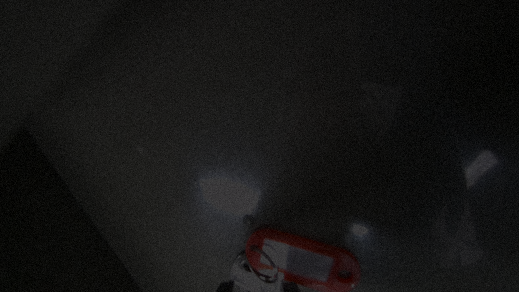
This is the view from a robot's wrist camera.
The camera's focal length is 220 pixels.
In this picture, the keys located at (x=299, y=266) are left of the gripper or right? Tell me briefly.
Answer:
Right.
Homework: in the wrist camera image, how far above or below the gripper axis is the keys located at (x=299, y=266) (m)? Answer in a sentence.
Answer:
Shift 0.009 meters up to line up.
